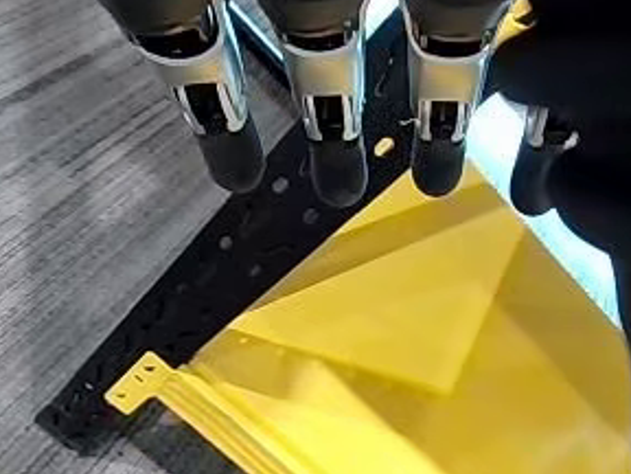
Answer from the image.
Q1. What is the depth value of point <117, 356>? A rough figure will do.
A1. 43 centimetres

Q2. Guess how far point <163, 433> is from the lens. A rough figure will do.
A2. 59 centimetres

Q3. If I'm looking through this camera, how far away is point <161, 233>? A rough figure will do.
A3. 69 centimetres

Q4. is point <452, 429> nearer to camera compared to point <139, 86>
A4. Yes

Q5. Give me the depth of point <53, 77>. A rough figure will do.
A5. 72 centimetres

Q6. From the camera, how far is point <327, 66>? A rough figure will do.
A6. 16 centimetres

Q7. Distance, point <327, 66> to point <161, 233>? A rough figure will do.
A7. 55 centimetres

